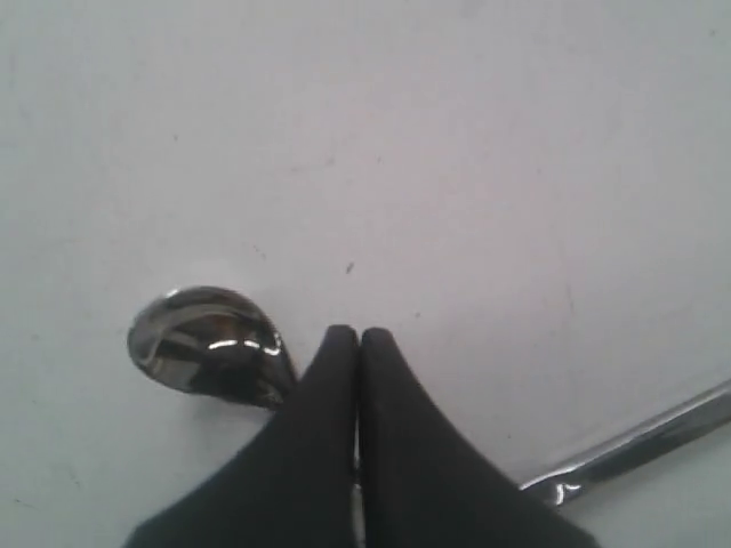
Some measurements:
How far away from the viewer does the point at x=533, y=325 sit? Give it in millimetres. roughly 153 millimetres
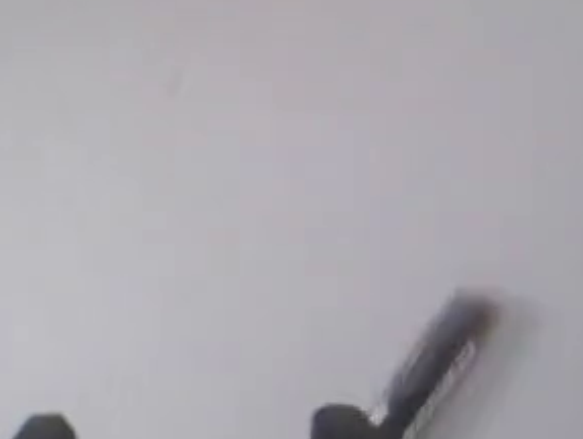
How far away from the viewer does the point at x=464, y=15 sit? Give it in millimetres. roughly 235 millimetres
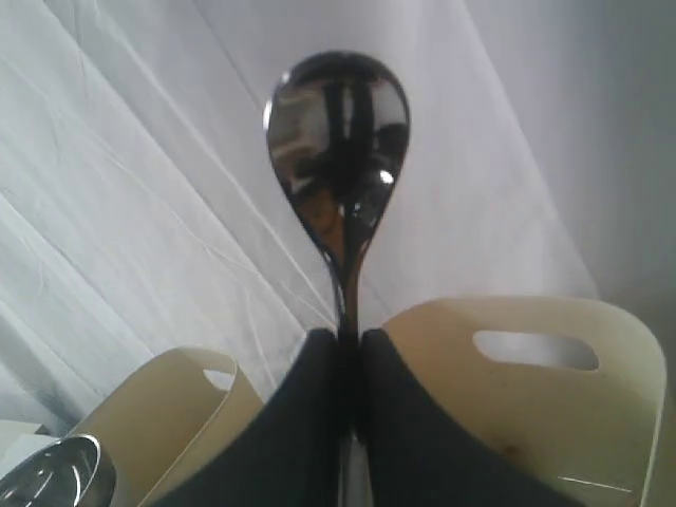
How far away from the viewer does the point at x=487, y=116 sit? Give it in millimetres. roughly 275 millimetres
